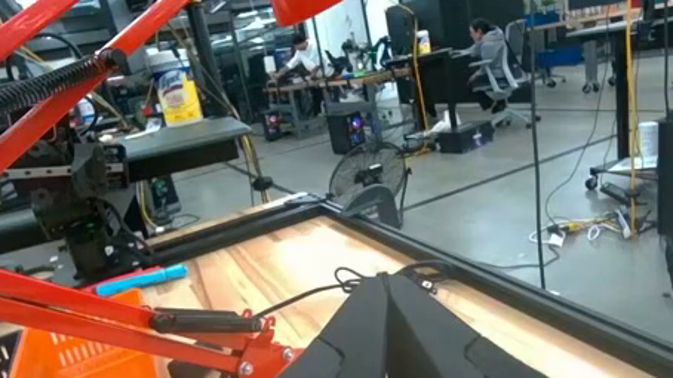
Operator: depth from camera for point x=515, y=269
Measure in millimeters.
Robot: 2225 mm, roughly.
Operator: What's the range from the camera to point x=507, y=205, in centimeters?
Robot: Around 309 cm.
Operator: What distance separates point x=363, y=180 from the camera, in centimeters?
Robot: Estimated at 306 cm.
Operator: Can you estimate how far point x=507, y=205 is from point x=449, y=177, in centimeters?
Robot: I'd say 88 cm.
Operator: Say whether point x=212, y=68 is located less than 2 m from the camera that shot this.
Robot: Yep.
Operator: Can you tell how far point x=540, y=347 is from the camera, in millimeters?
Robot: 386 mm.
